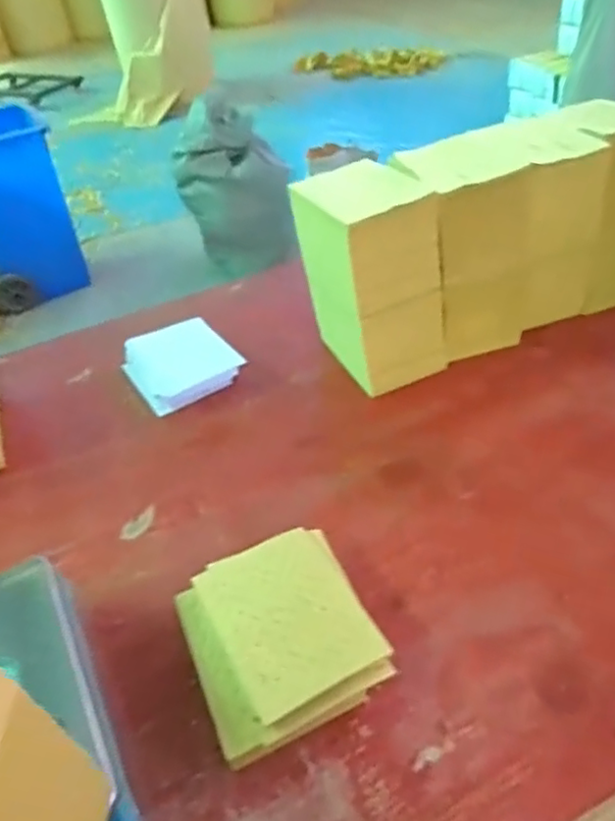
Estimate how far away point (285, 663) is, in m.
0.518
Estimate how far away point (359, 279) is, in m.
0.733
